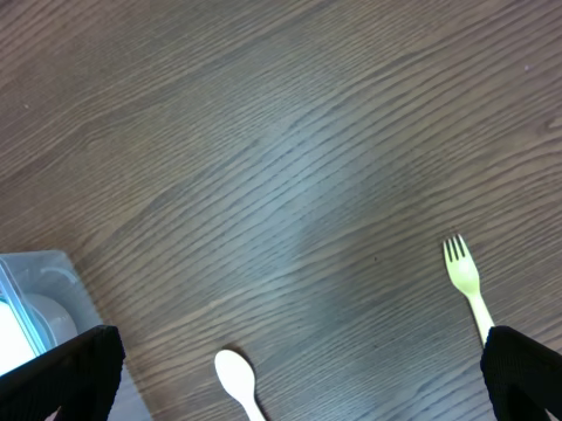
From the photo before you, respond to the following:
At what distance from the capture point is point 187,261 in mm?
384

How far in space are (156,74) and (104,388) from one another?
1.163 feet

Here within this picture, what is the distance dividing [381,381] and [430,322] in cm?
7.5

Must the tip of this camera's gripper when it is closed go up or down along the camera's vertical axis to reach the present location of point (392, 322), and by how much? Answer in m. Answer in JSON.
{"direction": "down", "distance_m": 0.073}

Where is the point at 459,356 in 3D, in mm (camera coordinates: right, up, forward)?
(170, -138, 352)

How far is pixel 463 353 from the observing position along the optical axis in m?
0.352

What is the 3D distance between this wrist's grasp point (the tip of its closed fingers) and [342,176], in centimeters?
28.2

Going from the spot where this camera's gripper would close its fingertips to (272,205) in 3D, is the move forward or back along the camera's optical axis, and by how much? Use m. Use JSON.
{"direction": "forward", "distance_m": 0.277}

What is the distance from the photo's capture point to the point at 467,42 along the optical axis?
34.6cm

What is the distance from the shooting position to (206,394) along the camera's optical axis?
384mm

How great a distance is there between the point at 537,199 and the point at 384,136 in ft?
0.503

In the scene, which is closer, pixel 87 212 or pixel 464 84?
pixel 464 84

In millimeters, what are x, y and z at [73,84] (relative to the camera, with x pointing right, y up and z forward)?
(-213, 129, 396)

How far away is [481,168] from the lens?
1.137 feet

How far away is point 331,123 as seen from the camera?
363 millimetres

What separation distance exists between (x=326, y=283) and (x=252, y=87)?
0.205 m

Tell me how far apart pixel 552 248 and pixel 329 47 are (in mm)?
282

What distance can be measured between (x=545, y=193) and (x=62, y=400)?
394mm

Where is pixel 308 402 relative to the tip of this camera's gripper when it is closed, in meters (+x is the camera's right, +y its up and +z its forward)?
(0.024, -0.155, 0.276)

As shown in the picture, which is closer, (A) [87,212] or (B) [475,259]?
(B) [475,259]

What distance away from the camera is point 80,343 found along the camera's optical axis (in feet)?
0.270

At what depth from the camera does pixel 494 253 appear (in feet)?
1.137

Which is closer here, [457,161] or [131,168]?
[457,161]

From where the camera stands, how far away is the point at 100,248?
39.5 cm

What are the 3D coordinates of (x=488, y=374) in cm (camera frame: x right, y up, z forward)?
(5.1, -4.1, 9.1)
